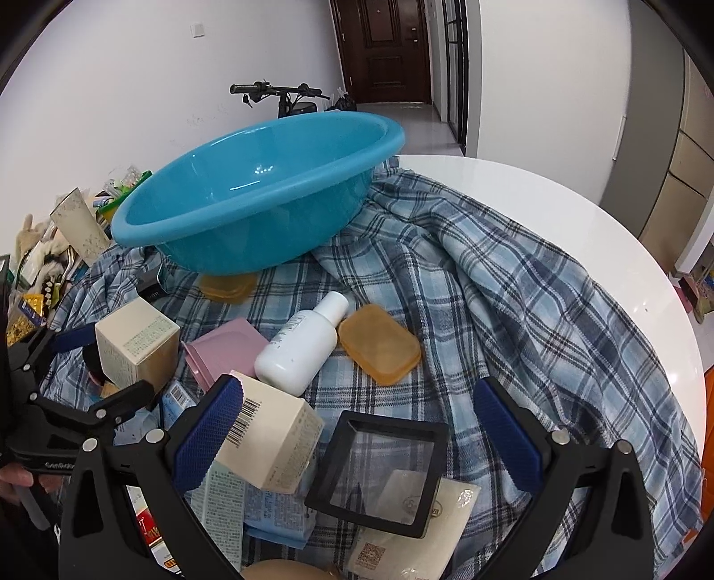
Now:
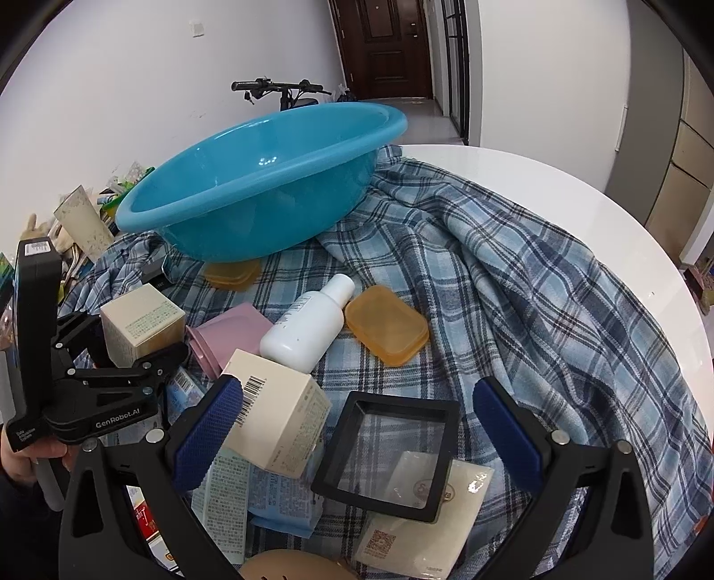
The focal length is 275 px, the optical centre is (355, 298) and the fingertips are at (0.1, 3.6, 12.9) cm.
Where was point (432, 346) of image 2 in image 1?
[423, 366]
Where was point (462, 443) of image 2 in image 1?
[450, 461]
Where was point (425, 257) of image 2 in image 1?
[419, 277]
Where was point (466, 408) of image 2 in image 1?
[455, 428]
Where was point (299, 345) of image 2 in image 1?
[293, 365]
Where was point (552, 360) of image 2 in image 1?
[541, 383]
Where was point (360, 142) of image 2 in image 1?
[358, 159]
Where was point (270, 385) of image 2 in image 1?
[264, 408]
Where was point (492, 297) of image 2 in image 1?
[485, 319]
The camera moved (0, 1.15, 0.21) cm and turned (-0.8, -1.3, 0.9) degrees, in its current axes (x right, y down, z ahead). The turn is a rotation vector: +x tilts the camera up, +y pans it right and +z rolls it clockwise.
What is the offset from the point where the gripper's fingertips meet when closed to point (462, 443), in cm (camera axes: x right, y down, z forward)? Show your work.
Match in image 1: (450, 461)
Lens distortion: too large to triangulate
Estimated depth ≈ 14.4 cm
Right of the camera ≈ 6.6 cm
Down from the camera ≈ 9.0 cm
From the fingertips = (right, down, depth) - fingertips = (6.6, 9.0, 14.4) - (0.1, 3.6, 12.9) = (6.5, 5.4, 1.5) cm
Would closing now pinch that exact spot? no
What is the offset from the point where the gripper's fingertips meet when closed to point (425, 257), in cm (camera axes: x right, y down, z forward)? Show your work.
Match in image 1: (419, 277)
Lens distortion: small
With the camera's turn undone = (419, 277) rotated by (0.8, 1.3, -0.9) degrees = (425, 272)
Shift in y = 272 - 257 = 15 px
Pixels from centre = 272 - 298 = -26 px
Depth = (focal length × move down - pixels from centre × move ahead) / shift = (275 × 1.15 - (-26) × 0.21) / 15 = (316.25 - (-5.46)) / 15 = 321.71 / 15 = 21.4 cm
Right of the camera ≈ 5.6 cm
Down from the camera ≈ -3.3 cm
From the fingertips = (right, down, depth) - fingertips = (5.6, -3.3, 21.4) - (0.1, 3.6, 12.9) = (5.5, -6.9, 8.5) cm
Would closing now pinch that exact spot? no
